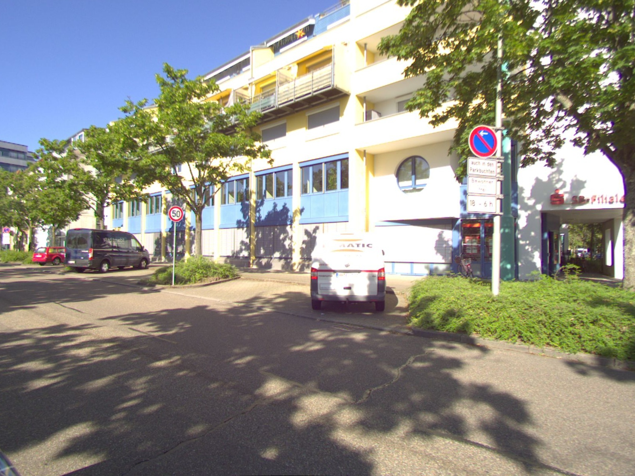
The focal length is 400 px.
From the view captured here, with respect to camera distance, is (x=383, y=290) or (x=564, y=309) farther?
(x=383, y=290)

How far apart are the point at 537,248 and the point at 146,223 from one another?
31045 millimetres

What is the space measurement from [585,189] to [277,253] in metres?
15.4

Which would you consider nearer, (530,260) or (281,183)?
(530,260)

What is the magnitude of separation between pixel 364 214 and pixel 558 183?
838cm

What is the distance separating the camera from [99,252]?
21.4 metres

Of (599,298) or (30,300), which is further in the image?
(30,300)

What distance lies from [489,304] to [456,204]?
12832mm

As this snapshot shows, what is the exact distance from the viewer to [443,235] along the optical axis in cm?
1981

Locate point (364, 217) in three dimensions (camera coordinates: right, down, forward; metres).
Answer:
(2.37, -1.04, 20.41)

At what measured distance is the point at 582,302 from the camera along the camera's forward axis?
23.4 feet

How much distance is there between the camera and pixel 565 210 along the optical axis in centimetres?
1893

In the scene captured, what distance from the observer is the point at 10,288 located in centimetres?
1369

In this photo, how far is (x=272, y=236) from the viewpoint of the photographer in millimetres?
24258

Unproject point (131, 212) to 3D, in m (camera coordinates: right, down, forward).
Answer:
(-18.53, -2.42, 38.13)

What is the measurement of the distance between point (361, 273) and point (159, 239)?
94.9 ft

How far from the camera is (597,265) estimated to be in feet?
91.5

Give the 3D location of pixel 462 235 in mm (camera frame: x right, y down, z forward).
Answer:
(6908, -131, 19480)

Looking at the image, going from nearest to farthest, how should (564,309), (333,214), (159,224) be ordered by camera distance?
(564,309)
(333,214)
(159,224)

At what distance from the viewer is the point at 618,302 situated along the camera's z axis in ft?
22.4

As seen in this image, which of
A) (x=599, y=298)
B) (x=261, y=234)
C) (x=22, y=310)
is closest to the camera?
(x=599, y=298)

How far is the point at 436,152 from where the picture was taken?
1924cm

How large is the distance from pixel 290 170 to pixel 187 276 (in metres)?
9.99
